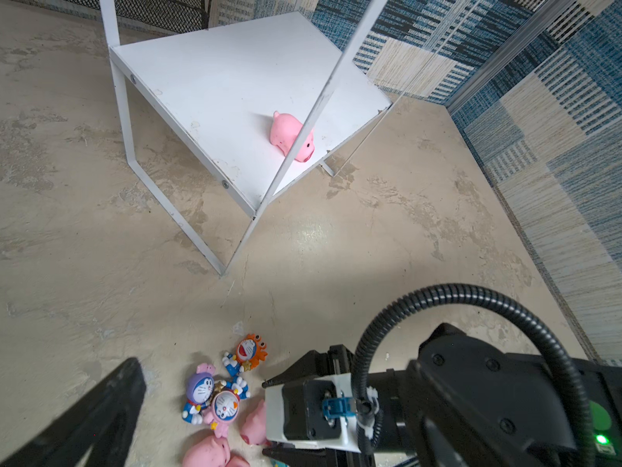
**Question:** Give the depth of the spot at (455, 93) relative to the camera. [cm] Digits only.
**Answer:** 88.9

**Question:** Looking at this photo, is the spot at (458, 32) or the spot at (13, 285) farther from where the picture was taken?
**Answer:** spot at (458, 32)

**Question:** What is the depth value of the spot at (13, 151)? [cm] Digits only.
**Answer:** 27.9

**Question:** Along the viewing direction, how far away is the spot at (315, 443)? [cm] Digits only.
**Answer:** 17.1

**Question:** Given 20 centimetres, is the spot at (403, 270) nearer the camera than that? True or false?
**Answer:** false

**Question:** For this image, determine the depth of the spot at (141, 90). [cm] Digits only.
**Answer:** 21.6

